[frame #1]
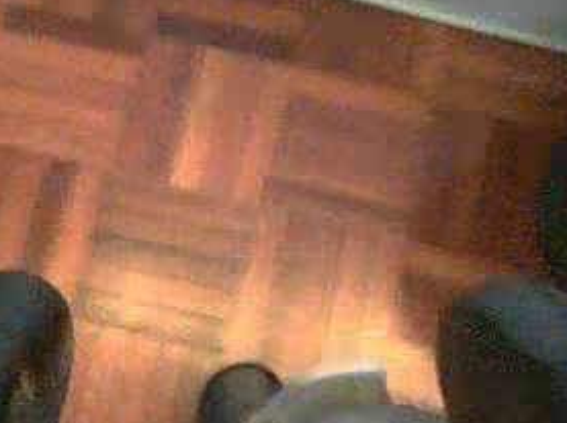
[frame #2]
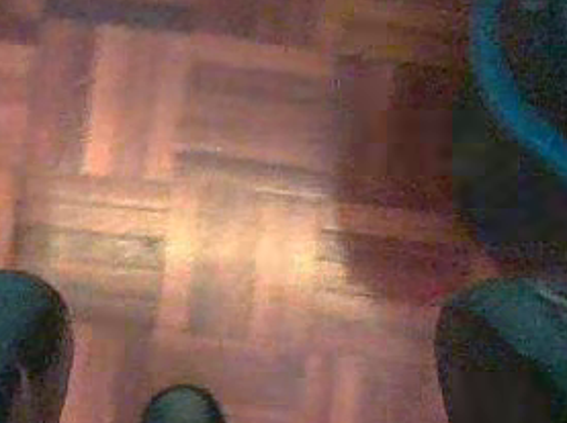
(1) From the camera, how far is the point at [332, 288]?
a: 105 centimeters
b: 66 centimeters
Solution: b: 66 centimeters
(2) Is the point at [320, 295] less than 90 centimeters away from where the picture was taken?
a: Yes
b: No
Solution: a: Yes
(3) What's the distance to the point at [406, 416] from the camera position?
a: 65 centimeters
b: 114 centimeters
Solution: a: 65 centimeters
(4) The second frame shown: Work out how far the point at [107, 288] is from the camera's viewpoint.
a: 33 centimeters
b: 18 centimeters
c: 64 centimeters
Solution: c: 64 centimeters
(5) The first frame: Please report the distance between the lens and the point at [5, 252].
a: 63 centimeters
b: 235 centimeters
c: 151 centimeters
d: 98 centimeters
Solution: a: 63 centimeters
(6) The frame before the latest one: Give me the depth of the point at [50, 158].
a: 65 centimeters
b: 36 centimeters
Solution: a: 65 centimeters
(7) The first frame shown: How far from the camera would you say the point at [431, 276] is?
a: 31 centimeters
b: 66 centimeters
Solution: b: 66 centimeters
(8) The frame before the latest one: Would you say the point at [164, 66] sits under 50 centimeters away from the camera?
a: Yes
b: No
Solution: b: No
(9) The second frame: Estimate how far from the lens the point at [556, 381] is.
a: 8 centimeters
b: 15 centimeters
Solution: a: 8 centimeters
